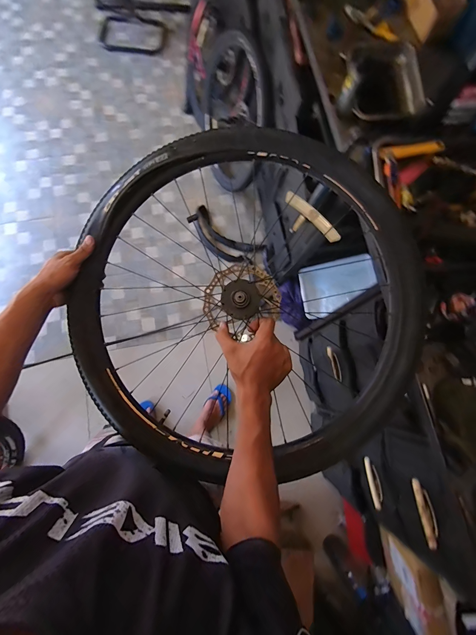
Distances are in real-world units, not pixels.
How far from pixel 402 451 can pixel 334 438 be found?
1.350ft

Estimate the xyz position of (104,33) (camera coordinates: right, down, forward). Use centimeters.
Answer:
(-89.8, -190.6, 189.1)

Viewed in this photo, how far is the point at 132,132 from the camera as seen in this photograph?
1737mm

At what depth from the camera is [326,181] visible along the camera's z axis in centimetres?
51.9

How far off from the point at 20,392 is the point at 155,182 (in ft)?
4.06

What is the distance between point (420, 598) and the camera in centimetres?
81.5

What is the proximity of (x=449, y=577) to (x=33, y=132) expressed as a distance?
2.57 meters

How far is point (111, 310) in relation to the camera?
4.809ft

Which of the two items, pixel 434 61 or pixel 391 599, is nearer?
pixel 434 61

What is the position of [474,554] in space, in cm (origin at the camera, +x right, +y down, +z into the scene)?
(46.2, 46.3, 54.9)

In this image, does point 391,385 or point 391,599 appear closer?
point 391,385

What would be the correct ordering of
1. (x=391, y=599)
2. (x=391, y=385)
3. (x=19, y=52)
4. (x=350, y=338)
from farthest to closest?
(x=19, y=52) → (x=391, y=599) → (x=350, y=338) → (x=391, y=385)

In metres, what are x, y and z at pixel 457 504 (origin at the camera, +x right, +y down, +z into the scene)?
(0.433, 0.369, 0.554)

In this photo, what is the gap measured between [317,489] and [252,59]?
194.1cm

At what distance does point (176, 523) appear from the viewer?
282 mm

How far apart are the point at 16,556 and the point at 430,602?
1.10 metres

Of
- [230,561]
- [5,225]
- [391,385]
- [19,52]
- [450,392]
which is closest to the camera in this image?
[230,561]

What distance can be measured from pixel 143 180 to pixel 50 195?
1.49 metres

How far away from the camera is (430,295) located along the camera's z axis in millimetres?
631

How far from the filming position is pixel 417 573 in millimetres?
791

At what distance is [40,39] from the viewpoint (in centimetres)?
186.3

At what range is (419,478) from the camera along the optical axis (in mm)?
680

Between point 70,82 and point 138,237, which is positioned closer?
point 138,237
